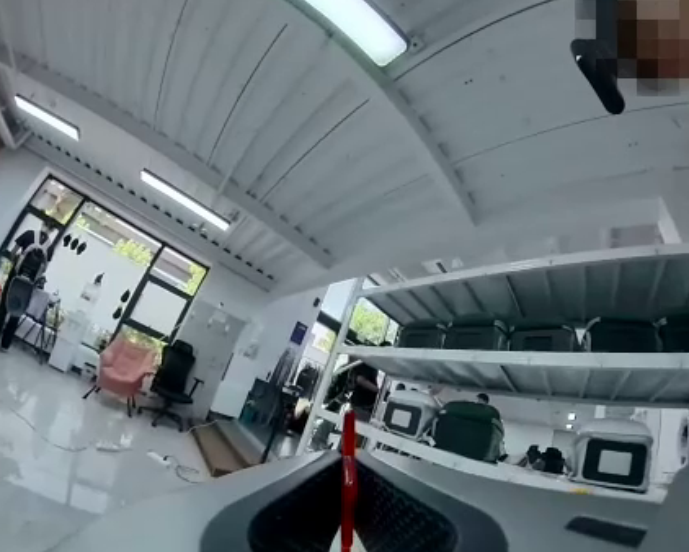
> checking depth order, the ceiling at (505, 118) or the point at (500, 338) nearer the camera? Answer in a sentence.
In the depth comparison of the ceiling at (505, 118) and the point at (500, 338), the closer one is the point at (500, 338).
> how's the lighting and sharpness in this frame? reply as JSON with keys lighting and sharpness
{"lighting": "bright", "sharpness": "slightly soft"}
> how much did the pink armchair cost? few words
Can't tell from a photo.
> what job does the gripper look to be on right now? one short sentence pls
It seems to be handling or carrying a thin red object near some storage shelves, though the exact task isn't clear.
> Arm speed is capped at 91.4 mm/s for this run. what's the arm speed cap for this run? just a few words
91.4 mm/s
